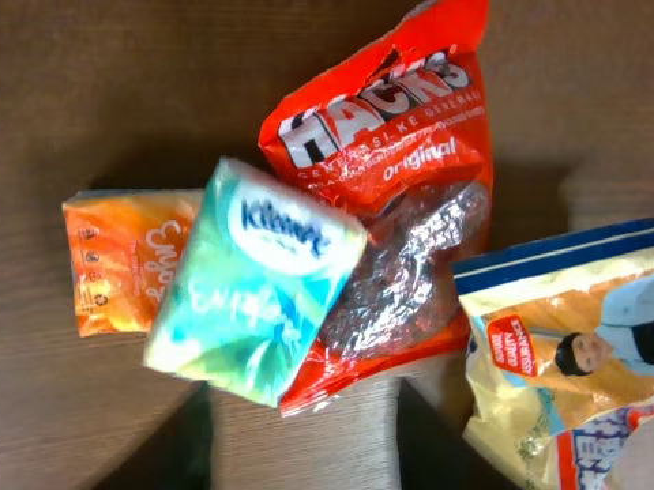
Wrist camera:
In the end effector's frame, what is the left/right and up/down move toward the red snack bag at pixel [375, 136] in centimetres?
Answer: Centering the claw on the red snack bag at pixel [375, 136] means moving it 3 cm to the right and 4 cm up.
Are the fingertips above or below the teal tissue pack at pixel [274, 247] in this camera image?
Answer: The fingertips appear below the teal tissue pack at pixel [274, 247] in the camera image.
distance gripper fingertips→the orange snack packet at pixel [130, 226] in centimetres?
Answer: The gap between the jaw tips and the orange snack packet at pixel [130, 226] is about 9 cm.
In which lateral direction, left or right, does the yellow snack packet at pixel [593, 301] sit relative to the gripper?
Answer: The yellow snack packet at pixel [593, 301] lies to the gripper's right.
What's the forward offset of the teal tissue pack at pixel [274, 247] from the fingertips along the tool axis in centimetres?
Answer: Along the gripper's pointing direction, the teal tissue pack at pixel [274, 247] lies ahead of the fingertips by 5 cm.
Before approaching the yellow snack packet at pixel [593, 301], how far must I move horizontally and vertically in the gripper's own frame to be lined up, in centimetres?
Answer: The in-plane displacement from the gripper axis to the yellow snack packet at pixel [593, 301] amounts to 12 cm to the right and 3 cm down.
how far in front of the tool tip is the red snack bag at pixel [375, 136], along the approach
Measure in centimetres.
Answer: Ignoring sideways offset, the red snack bag at pixel [375, 136] is ahead of the fingertips along the approach axis by 9 cm.
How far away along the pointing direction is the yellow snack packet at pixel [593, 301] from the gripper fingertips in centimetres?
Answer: Projected onto the approach axis, the distance from the fingertips to the yellow snack packet at pixel [593, 301] comes to 8 cm.
